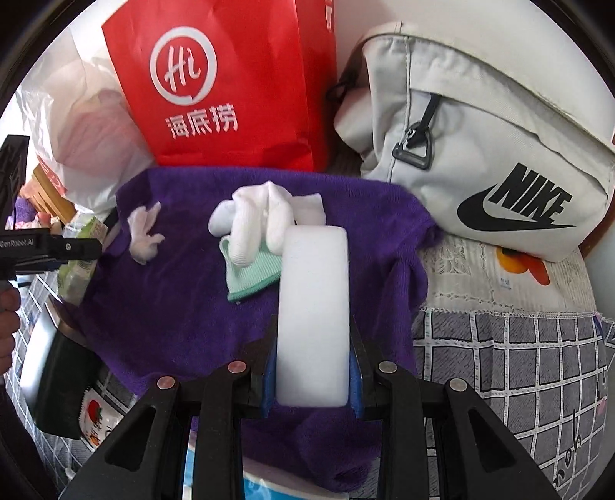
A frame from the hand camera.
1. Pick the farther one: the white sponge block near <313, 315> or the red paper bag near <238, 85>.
The red paper bag.
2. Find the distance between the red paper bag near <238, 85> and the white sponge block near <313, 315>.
18.7 cm.
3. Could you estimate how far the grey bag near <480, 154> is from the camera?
13.1 cm.
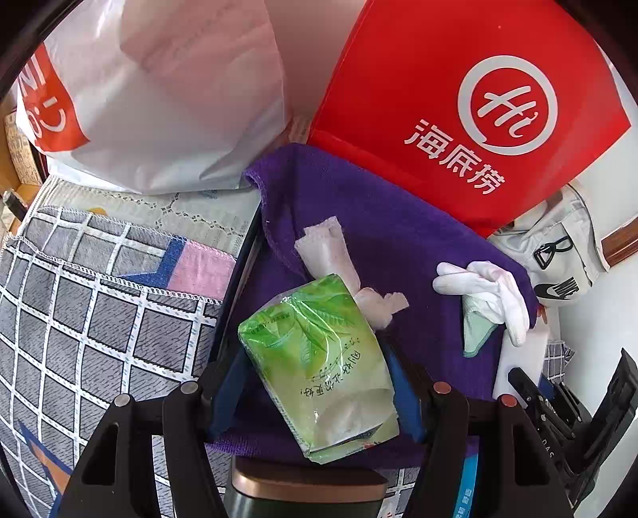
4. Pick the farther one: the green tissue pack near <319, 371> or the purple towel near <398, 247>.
The purple towel.
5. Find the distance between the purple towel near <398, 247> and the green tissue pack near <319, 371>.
14.6 cm.
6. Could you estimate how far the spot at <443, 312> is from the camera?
20.2 cm.
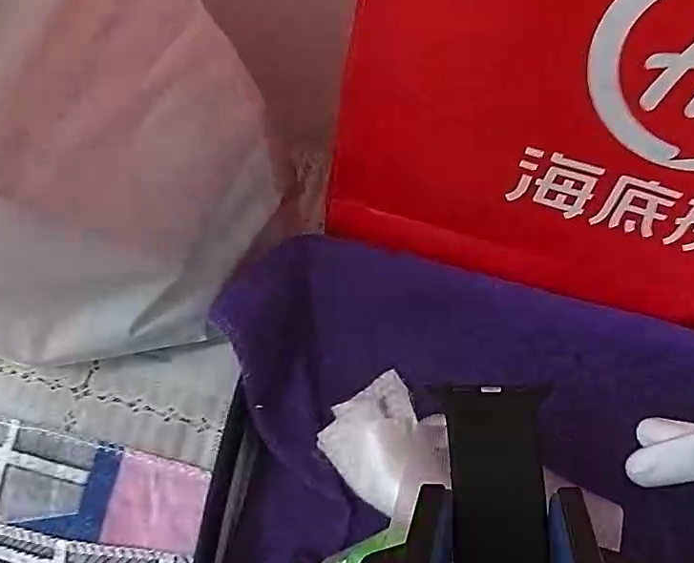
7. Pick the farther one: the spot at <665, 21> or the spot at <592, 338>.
The spot at <592, 338>.
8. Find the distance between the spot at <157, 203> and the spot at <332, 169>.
7.2 cm.
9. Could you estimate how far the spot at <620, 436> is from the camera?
22.9 cm.
